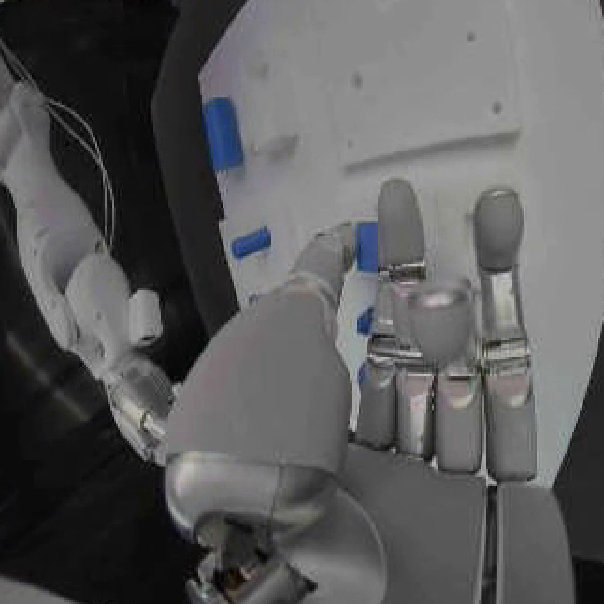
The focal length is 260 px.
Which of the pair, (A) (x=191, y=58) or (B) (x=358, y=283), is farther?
(A) (x=191, y=58)

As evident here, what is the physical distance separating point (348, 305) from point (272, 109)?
14.2 cm

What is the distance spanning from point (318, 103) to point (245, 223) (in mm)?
139

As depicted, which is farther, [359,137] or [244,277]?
[244,277]

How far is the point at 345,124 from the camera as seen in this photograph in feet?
0.49

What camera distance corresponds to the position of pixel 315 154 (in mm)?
185

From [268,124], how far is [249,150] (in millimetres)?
67

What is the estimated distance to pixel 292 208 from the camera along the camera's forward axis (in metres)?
0.23

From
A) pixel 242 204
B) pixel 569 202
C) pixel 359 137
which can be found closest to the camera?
pixel 569 202

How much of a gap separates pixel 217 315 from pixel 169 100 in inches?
14.19

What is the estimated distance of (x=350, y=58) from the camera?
0.13 meters

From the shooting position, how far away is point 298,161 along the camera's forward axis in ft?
0.66

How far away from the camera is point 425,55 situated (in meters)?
0.10

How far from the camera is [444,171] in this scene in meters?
0.12

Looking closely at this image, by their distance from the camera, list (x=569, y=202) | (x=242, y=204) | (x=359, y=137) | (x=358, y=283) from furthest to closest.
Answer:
1. (x=242, y=204)
2. (x=358, y=283)
3. (x=359, y=137)
4. (x=569, y=202)

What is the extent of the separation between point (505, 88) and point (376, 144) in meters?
0.08

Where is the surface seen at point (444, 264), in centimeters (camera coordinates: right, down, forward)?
(8.0, -1.7, 12.9)

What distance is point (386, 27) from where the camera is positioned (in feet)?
0.35

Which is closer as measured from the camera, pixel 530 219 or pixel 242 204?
pixel 530 219

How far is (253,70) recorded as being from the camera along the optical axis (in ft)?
0.60

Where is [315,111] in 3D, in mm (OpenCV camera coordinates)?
(6, -114, 171)

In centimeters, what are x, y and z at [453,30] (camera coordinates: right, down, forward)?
(6.8, -10.9, 8.2)

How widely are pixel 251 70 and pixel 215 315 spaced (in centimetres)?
42.5
